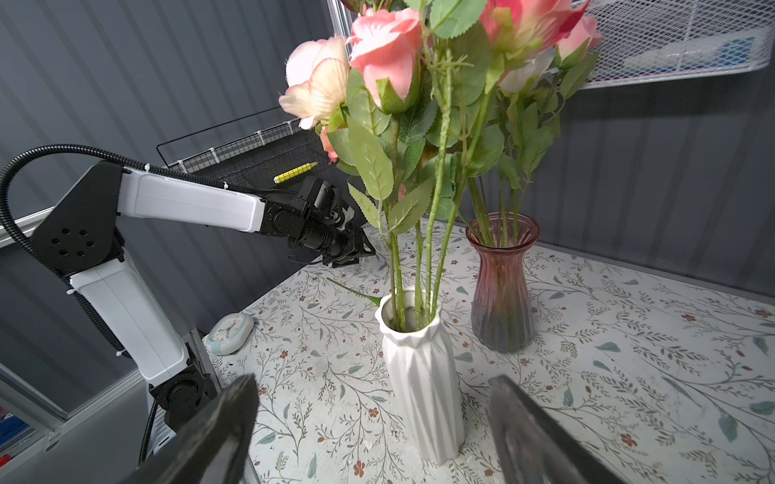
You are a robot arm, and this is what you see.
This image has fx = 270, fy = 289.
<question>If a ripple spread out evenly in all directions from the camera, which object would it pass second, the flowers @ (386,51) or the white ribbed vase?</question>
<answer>The white ribbed vase.</answer>
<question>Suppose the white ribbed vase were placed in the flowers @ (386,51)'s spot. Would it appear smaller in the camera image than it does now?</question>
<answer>No.</answer>
